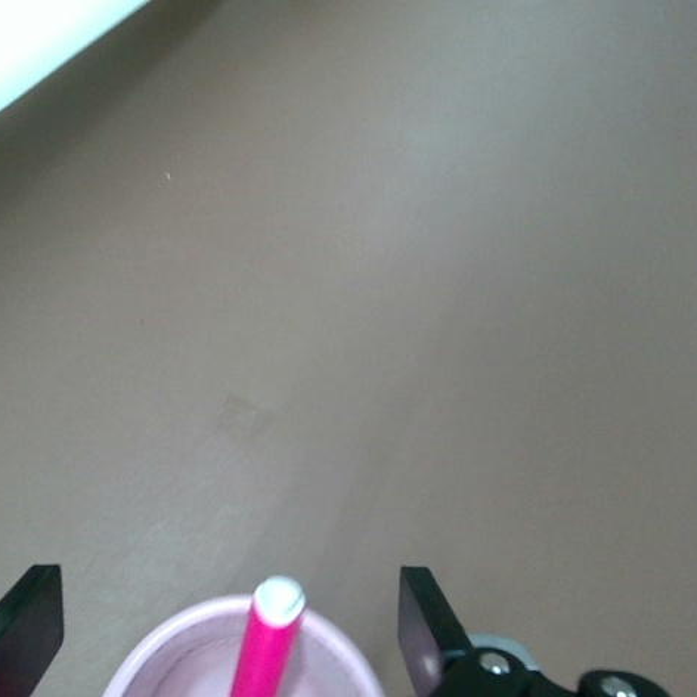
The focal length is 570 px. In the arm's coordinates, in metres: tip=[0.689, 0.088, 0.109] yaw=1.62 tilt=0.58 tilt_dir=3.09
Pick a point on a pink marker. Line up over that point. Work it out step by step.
Pink marker: at (268, 656)
Where the gripper would land: (233, 587)
Offset right in the picture: about 0.011 m
Offset up in the picture: about -0.021 m
Picture right, in the arm's axes = (cos(yaw), sin(yaw)) = (cos(1.62), sin(1.62)) = (-0.049, 0.999)
Picture up, in the arm's axes = (-sin(yaw), cos(yaw)) = (-0.999, -0.049)
Move = offset right * picture right + offset up * picture up = 0.011 * (-0.049, 0.999) + (-0.021) * (-0.999, -0.049) = (0.020, 0.012) m
Goal = tip + move = (0.689, 0.088) + (0.020, 0.012) = (0.709, 0.100) m
Length of the move = sqrt(0.020^2 + 0.012^2) = 0.023 m
Already lined up (within 0.02 m)? 0.023 >= 0.02, so no
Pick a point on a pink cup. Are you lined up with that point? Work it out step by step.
Pink cup: at (170, 663)
Where the gripper would land: (233, 587)
Offset right in the picture: about -0.021 m
Offset up in the picture: about -0.022 m
Picture right, in the arm's axes = (cos(yaw), sin(yaw)) = (cos(1.62), sin(1.62)) = (-0.049, 0.999)
Picture up, in the arm's axes = (-sin(yaw), cos(yaw)) = (-0.999, -0.049)
Move = offset right * picture right + offset up * picture up = -0.021 * (-0.049, 0.999) + (-0.022) * (-0.999, -0.049) = (0.023, -0.020) m
Goal = tip + move = (0.689, 0.088) + (0.023, -0.020) = (0.712, 0.068) m
Length of the move = sqrt(0.023^2 + (-0.020)^2) = 0.030 m
Lined up (within 0.02 m)? 0.030 >= 0.02, so no
